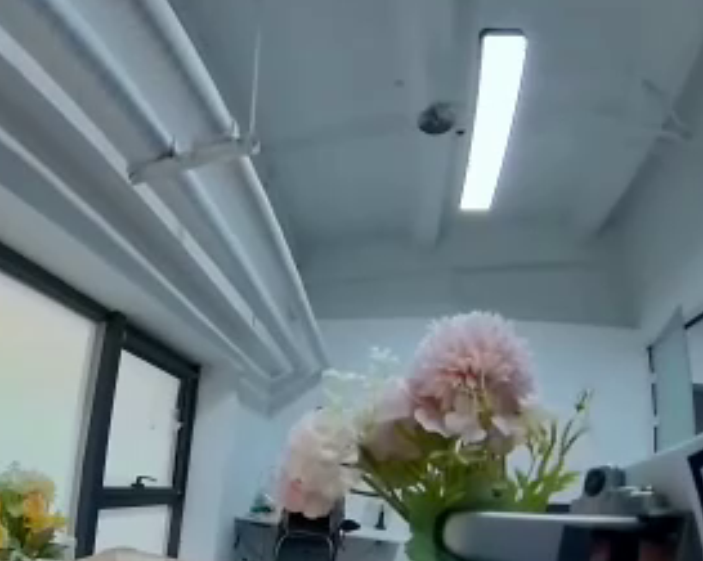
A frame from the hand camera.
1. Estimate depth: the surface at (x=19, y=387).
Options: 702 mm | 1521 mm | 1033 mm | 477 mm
1033 mm
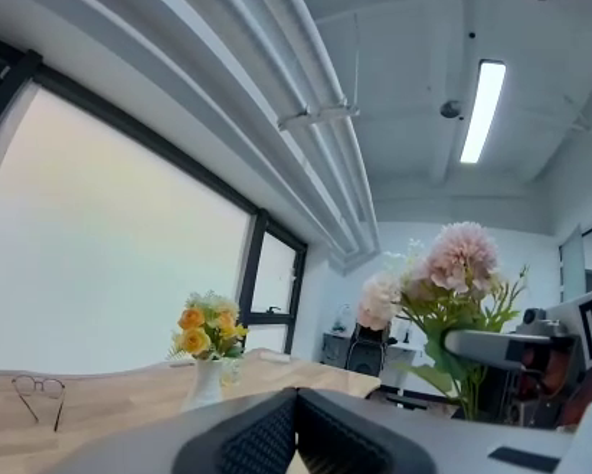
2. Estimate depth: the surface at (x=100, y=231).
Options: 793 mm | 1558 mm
793 mm
